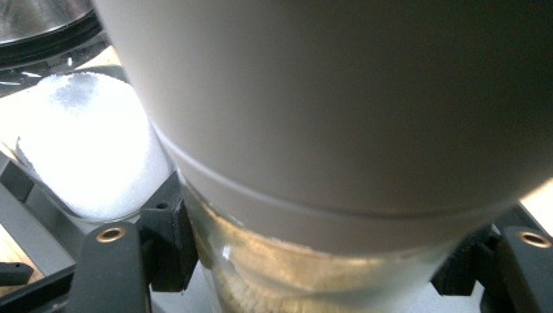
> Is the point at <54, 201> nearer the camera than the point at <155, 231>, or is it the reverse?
the point at <155, 231>
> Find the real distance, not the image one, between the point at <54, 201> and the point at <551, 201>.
around 14.1 inches
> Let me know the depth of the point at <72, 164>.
around 5.2 inches
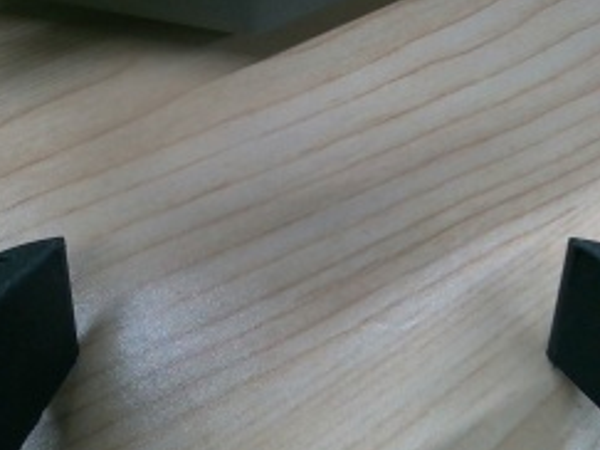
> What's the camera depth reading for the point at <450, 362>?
around 5.6 inches
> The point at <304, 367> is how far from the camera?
around 5.4 inches
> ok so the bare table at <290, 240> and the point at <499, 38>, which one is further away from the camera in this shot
the point at <499, 38>
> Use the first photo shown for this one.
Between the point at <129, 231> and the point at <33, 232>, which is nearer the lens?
the point at <129, 231>
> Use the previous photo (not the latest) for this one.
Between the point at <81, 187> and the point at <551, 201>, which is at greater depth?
the point at <551, 201>
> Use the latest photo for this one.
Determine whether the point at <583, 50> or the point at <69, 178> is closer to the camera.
the point at <69, 178>
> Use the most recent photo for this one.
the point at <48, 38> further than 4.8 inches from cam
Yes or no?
yes
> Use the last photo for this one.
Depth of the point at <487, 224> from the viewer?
around 6.4 inches
